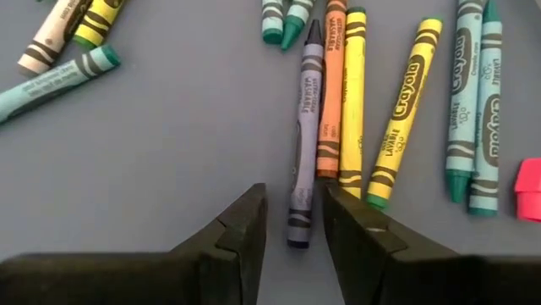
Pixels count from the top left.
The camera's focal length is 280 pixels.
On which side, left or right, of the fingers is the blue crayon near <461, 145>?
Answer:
right
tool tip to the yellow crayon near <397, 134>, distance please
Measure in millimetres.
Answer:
around 47 millimetres
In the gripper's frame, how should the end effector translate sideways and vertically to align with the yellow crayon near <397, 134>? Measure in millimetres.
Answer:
39 millimetres right and 24 millimetres up
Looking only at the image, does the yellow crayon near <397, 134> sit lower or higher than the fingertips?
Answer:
higher
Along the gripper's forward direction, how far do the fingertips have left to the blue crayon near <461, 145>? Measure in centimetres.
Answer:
around 0.6 centimetres
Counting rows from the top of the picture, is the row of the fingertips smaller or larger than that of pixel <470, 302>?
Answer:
smaller
